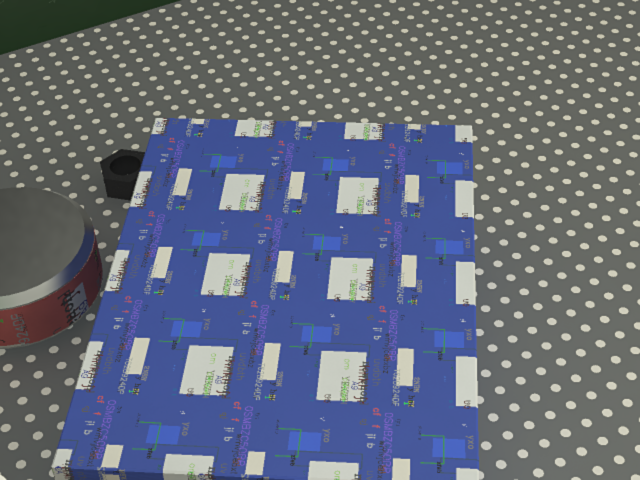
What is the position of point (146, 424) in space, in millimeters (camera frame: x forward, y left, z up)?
(443, 66, -70)

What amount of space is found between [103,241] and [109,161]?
1.99 inches

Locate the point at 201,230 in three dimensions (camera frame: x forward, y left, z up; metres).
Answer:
(0.520, 0.053, 0.004)

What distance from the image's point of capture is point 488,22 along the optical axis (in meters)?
0.75

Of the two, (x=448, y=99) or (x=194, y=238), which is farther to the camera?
(x=448, y=99)

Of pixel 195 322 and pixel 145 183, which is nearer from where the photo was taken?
pixel 195 322

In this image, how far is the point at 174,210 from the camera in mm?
530

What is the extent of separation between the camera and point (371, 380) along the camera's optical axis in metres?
0.46

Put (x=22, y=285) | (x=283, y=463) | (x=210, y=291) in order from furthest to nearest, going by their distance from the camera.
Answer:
(x=22, y=285), (x=210, y=291), (x=283, y=463)

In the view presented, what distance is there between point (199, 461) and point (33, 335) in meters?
0.15

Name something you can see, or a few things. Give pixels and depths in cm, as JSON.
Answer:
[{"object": "nut", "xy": [121, 173], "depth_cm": 64.6}]

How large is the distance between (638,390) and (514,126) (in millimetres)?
196

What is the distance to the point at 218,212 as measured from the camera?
52.9 cm

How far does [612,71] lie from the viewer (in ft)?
2.31

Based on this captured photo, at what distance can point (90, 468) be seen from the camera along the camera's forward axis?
430 millimetres

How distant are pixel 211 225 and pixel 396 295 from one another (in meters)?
0.09

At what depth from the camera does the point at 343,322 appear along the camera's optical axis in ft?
1.57

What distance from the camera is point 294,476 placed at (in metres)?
0.42
